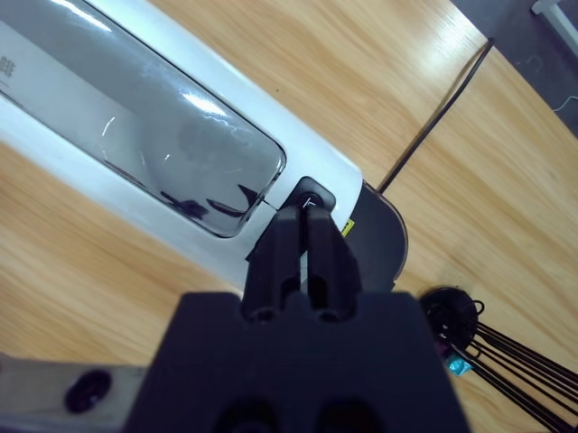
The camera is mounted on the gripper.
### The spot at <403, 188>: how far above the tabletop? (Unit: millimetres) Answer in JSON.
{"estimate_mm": 0}

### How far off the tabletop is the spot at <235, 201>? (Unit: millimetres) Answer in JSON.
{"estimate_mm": 220}

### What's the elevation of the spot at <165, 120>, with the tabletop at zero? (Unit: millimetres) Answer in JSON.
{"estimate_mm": 219}

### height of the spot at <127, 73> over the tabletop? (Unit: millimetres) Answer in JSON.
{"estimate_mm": 219}

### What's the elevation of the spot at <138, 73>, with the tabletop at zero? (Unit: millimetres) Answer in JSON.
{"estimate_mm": 218}

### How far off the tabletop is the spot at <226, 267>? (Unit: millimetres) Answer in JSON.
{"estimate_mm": 212}

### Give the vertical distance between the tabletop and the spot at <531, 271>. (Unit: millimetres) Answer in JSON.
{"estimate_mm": 0}

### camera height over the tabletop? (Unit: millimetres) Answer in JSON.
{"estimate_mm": 340}

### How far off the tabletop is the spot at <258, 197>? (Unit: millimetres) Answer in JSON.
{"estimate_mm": 220}

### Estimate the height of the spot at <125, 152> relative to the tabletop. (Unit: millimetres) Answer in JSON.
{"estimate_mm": 218}

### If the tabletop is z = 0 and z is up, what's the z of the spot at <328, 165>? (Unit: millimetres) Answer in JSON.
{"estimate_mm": 213}

